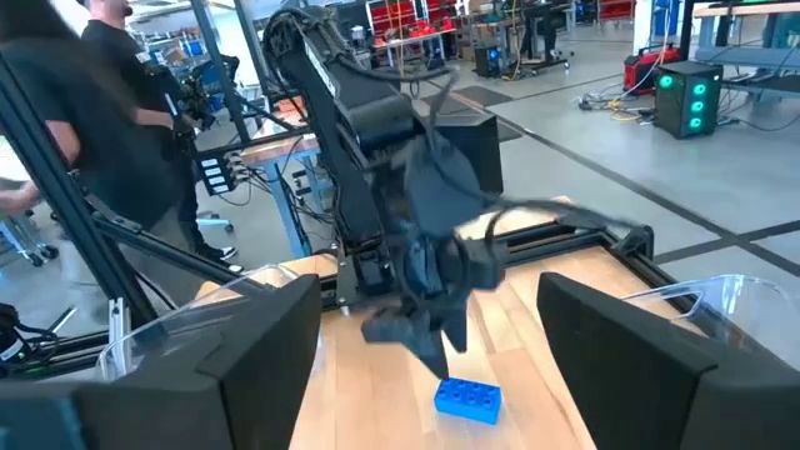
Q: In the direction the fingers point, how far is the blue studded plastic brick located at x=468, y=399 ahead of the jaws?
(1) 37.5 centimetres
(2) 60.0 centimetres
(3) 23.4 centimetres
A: 3
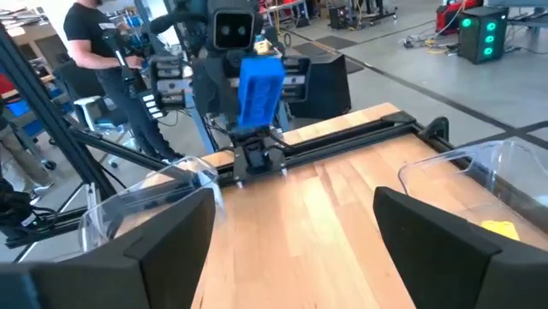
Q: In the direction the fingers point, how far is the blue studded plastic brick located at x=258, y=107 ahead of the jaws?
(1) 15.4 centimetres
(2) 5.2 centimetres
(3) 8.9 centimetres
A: 1
